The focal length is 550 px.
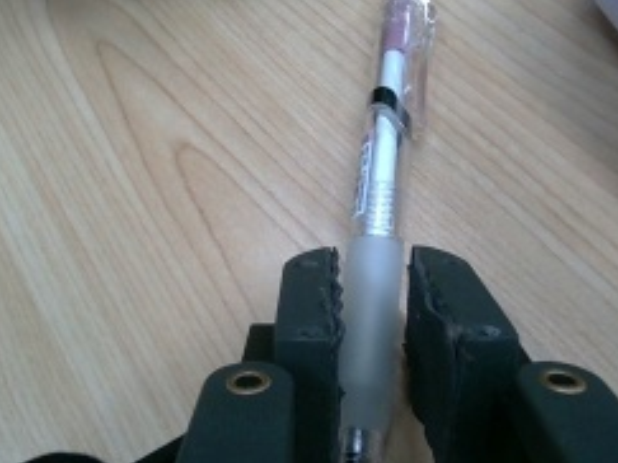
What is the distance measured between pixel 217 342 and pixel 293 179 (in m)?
0.044

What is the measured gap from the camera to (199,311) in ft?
0.383

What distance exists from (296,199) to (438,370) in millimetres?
65

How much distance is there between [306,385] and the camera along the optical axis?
7.2 centimetres

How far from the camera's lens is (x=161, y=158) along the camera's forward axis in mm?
140

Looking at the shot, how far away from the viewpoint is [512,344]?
6.9cm

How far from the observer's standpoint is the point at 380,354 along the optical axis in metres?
0.085

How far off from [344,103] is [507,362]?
3.70 inches

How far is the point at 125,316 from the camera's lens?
0.117 metres

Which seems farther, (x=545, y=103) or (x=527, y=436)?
(x=545, y=103)

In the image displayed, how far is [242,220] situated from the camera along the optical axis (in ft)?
0.422

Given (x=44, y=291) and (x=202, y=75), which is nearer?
(x=44, y=291)

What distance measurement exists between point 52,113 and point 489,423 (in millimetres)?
135

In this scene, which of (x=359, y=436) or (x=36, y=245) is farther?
(x=36, y=245)

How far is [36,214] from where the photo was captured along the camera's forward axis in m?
0.133

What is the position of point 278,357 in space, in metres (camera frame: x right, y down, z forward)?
(-0.004, 0.016, 0.072)

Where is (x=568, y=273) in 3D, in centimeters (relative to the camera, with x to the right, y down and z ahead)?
(5.6, 0.9, 11.6)
